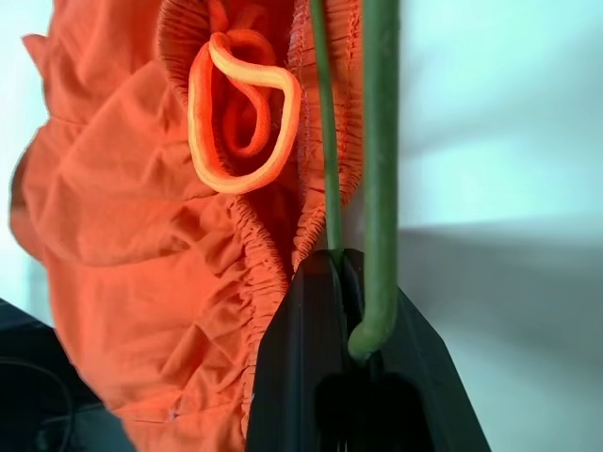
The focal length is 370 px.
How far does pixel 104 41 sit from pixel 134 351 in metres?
0.125

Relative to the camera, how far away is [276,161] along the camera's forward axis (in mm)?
85

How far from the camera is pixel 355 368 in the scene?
63mm

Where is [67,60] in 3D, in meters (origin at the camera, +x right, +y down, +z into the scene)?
(-0.105, -0.076, 0.169)

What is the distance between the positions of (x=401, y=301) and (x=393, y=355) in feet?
0.046

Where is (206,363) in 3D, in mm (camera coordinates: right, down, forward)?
(-30, 47, 125)

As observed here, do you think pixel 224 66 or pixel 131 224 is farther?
pixel 131 224

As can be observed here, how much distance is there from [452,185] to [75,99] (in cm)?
16.7

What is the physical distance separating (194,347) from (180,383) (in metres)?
0.017

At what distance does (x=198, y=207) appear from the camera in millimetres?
130

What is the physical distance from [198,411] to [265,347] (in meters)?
0.079

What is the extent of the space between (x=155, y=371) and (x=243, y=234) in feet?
0.247

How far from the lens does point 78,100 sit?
16.9cm

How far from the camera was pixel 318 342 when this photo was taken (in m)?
0.064

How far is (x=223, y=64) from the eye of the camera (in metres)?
0.088

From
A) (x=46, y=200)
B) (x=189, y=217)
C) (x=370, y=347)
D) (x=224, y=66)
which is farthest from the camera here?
(x=46, y=200)

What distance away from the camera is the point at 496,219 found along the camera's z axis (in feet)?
0.286

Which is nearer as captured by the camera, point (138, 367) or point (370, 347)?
point (370, 347)

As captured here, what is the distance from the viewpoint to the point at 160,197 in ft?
0.451

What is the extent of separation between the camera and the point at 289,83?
84mm

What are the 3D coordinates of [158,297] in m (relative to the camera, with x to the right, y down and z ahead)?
(-0.052, 0.027, 0.142)

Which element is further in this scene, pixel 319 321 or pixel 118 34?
pixel 118 34

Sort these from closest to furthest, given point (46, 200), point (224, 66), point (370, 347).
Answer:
point (370, 347), point (224, 66), point (46, 200)
